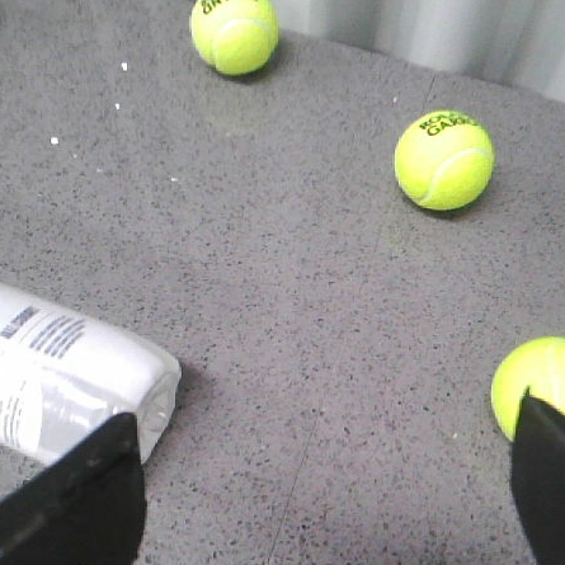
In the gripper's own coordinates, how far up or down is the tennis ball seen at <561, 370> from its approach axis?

Down: 8.4 centimetres

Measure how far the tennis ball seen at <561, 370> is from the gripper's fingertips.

Approximately 23.4 centimetres

